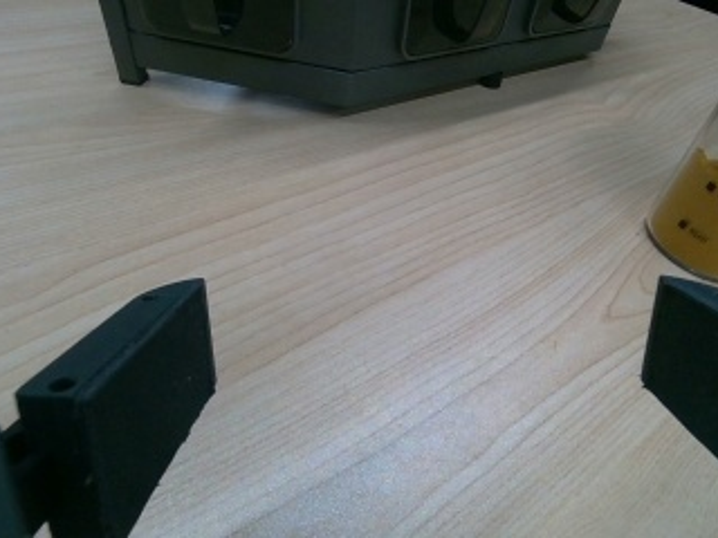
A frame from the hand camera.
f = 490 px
The extra depth of pixel x=373, y=238 over pixel x=348, y=373 is 5 cm.
The extra depth of pixel x=52, y=122 over pixel x=595, y=494 is 11 cm.
The extra depth of pixel x=221, y=189 over pixel x=50, y=292 is 5 cm.
Along the camera's viewing axis, pixel x=344, y=431 is 14 cm out.
